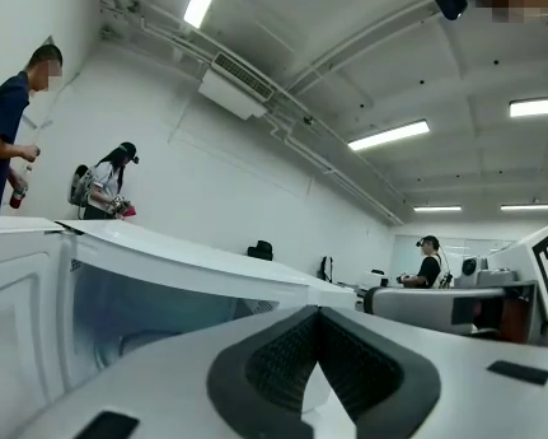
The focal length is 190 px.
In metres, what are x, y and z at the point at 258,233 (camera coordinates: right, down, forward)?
(-0.275, 0.248, 3.451)

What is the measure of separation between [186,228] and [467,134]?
5.15 metres

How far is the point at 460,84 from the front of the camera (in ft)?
5.08

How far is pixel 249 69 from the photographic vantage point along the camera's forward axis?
7.049ft

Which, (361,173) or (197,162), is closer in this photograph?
(197,162)

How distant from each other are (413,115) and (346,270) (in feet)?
12.99

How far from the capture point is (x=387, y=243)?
5.94m

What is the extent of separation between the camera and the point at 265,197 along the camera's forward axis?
3.48m

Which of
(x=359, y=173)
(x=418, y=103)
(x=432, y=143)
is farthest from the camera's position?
(x=359, y=173)

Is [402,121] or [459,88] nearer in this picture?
[459,88]

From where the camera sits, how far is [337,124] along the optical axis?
3.48 metres

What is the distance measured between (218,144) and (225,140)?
0.15 m

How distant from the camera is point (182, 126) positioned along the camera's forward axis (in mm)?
2672

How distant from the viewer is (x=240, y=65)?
6.857 ft

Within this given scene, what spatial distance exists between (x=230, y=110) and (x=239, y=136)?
1.530 ft

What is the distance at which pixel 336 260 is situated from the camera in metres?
4.50

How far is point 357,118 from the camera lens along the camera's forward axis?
313.1cm

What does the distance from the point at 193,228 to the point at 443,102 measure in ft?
14.38

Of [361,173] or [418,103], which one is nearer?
[418,103]

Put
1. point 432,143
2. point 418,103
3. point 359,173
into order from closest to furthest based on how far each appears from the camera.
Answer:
point 418,103 < point 432,143 < point 359,173

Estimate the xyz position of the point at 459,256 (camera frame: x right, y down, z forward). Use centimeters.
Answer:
(517.4, 110.9, 379.4)

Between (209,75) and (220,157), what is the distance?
1209 mm

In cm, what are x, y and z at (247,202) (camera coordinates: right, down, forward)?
(-45.9, -28.1, 332.0)
